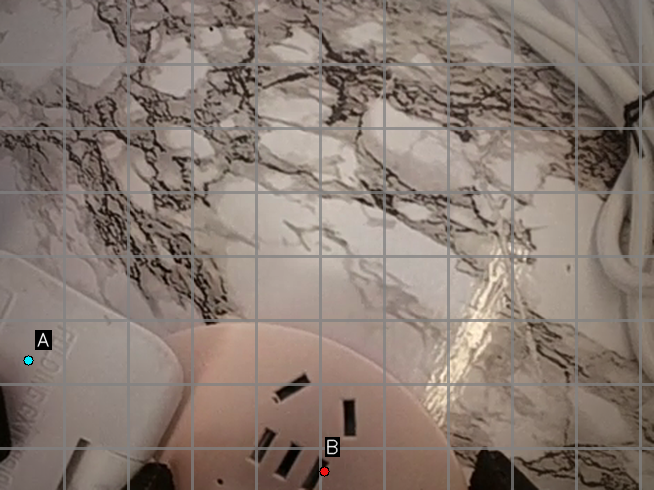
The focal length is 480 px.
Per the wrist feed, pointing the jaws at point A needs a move up.
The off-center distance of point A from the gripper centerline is 5.1 cm to the left.
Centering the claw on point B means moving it 0.1 cm to the right and 0.6 cm up.
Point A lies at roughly 7.4 cm from the camera.
